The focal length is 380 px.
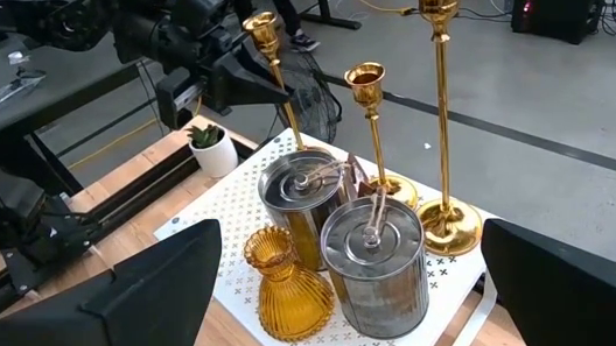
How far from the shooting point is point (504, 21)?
8.733 ft

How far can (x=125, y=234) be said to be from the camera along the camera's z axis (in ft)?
2.313

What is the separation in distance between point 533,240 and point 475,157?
1861 mm

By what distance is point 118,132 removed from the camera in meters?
2.903

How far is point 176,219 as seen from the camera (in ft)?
1.514

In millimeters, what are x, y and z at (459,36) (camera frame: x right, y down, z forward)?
(1083, -978, 2662)

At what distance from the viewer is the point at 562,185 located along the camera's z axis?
1.550 meters

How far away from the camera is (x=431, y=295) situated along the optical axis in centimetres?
31.9

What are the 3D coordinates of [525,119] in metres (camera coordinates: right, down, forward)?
(1.117, -0.275, 1.897)

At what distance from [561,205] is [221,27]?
61.93 inches

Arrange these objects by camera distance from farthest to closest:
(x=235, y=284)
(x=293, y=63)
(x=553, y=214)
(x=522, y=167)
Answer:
1. (x=293, y=63)
2. (x=522, y=167)
3. (x=553, y=214)
4. (x=235, y=284)

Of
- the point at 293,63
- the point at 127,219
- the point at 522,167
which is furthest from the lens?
the point at 293,63

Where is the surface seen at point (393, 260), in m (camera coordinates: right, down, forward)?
(0.059, 0.060, 0.259)

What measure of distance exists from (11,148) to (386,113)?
1.768 meters

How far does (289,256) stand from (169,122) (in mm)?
186

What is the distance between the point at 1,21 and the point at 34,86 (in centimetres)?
66.7

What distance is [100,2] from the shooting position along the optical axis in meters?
0.386

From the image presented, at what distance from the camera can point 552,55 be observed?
7.348ft

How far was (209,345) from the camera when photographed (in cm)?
50.6

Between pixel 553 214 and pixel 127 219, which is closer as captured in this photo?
pixel 127 219

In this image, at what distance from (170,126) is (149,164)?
1.689 feet

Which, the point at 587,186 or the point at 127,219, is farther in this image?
the point at 587,186
